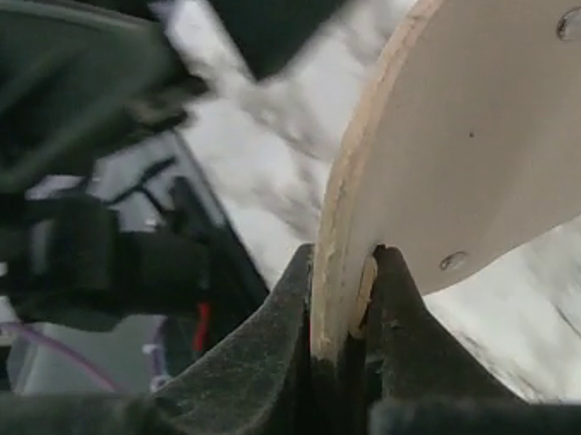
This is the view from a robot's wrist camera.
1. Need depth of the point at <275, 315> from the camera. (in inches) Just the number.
4.1
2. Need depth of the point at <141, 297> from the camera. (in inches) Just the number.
21.7
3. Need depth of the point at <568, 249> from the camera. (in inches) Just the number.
12.3
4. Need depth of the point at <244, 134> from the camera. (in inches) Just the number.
22.7
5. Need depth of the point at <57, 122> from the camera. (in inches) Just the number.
9.9
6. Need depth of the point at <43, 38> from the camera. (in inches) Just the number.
9.4
